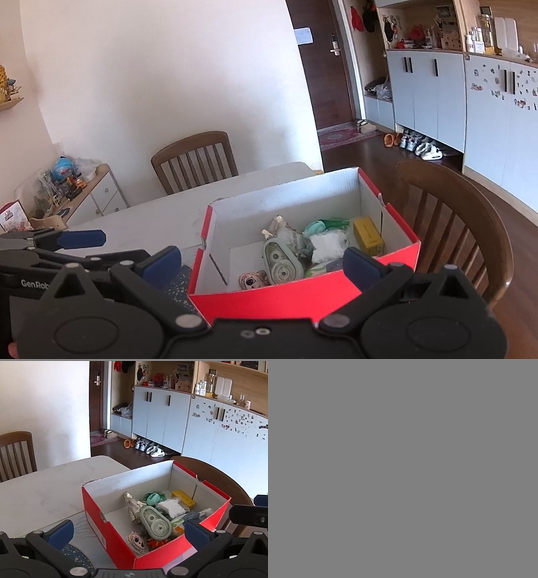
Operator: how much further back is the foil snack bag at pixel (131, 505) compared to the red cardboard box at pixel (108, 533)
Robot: The foil snack bag at pixel (131, 505) sits 12.2 centimetres further back.
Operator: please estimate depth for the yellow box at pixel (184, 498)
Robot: 46.1 centimetres from the camera.
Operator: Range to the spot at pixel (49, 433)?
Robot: That's 118.7 centimetres.
